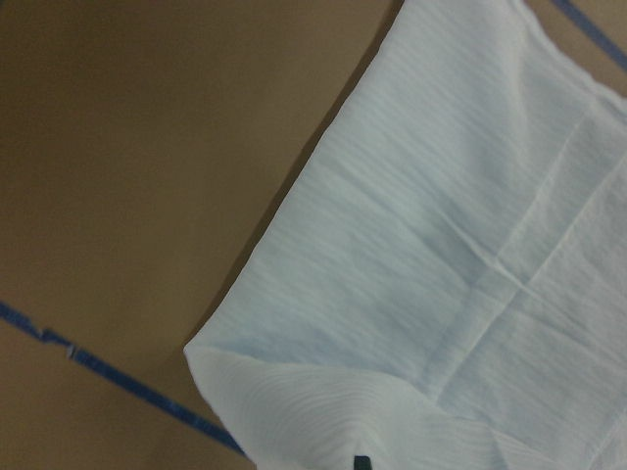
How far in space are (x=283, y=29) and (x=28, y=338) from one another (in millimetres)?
275

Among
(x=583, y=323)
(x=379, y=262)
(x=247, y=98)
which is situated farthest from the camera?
(x=583, y=323)

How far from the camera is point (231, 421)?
0.245m

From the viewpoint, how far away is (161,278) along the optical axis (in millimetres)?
321

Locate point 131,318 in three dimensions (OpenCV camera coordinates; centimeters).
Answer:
(-12.9, 5.7, 32.2)

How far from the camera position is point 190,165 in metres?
0.312

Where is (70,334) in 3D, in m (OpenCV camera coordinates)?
(-0.170, 0.068, 0.317)

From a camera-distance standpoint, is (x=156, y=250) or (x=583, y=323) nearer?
(x=156, y=250)

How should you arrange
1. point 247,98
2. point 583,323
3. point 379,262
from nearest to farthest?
point 247,98, point 379,262, point 583,323

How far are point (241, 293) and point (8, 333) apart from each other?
16.1 centimetres

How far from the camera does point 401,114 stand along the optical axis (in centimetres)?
32.2

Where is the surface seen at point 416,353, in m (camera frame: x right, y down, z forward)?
(0.079, 0.089, 0.348)

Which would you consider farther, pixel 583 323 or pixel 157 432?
pixel 583 323

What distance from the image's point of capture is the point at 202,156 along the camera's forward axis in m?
0.312

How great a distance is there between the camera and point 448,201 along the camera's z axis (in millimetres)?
336

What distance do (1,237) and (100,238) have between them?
0.063 metres

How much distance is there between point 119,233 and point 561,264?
0.333 meters

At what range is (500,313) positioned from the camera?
14.01 inches

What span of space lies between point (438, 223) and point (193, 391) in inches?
8.62

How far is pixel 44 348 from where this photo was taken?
12.48 inches

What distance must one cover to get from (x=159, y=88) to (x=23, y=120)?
0.292 feet

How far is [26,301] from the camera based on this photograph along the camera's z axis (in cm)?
31.0

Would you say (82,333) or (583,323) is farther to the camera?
(583,323)
